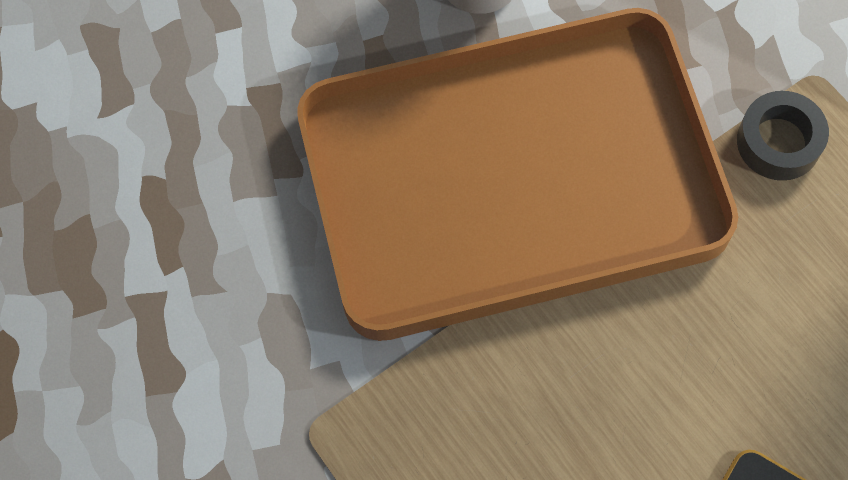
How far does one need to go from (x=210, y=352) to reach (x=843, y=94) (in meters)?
0.421

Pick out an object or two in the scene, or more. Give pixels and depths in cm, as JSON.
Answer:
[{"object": "tray", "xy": [513, 173], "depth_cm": 81.3}]

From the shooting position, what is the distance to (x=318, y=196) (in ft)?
2.596

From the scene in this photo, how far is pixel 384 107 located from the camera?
831 mm

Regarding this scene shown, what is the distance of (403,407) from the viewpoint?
2.513 ft

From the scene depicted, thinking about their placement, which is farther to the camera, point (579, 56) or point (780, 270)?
point (579, 56)

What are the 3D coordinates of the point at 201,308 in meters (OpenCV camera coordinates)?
(-0.132, 0.041, 0.792)

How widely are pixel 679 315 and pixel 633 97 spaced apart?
0.143m

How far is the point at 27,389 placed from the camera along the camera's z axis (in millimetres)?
777

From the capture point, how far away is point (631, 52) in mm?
841

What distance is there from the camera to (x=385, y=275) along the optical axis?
0.792m

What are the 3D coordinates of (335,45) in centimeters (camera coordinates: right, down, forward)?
(-5.7, -12.4, 85.4)

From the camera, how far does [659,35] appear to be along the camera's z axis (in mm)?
841

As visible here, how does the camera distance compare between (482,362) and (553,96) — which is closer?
(482,362)

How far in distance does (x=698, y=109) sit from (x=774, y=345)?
14.8 centimetres

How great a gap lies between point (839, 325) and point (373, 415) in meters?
0.276

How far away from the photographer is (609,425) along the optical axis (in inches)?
29.91
